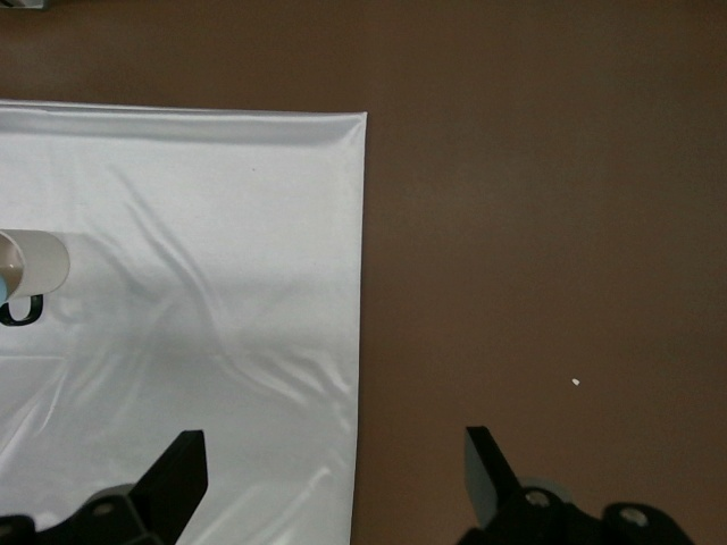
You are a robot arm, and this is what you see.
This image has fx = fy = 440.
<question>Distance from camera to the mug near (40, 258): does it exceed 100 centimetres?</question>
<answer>No</answer>
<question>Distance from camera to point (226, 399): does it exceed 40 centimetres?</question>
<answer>Yes</answer>
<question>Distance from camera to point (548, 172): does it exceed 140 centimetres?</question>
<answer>No</answer>
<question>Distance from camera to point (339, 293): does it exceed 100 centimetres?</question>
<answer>No</answer>
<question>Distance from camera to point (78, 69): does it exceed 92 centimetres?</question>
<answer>No</answer>
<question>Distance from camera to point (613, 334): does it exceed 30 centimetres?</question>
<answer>Yes</answer>
